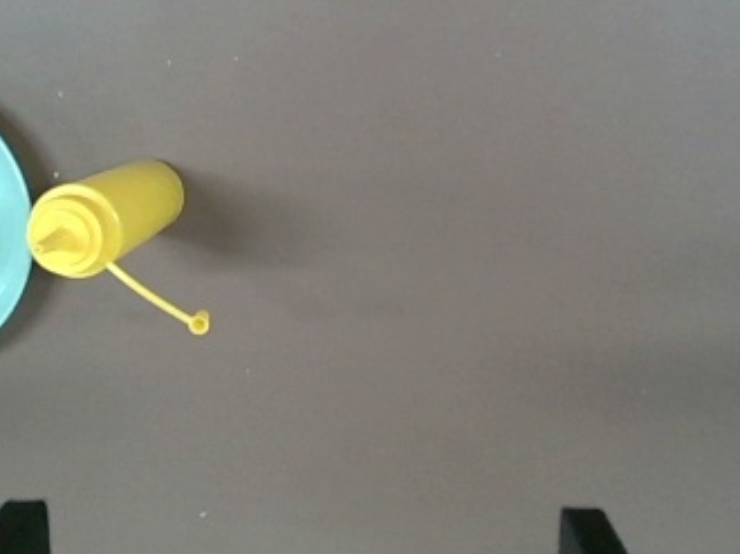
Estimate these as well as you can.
* **fingertip centering move for the yellow squeeze bottle (cm):** left: 12.5, then up: 2.3
* **depth to the yellow squeeze bottle (cm):** 42.3
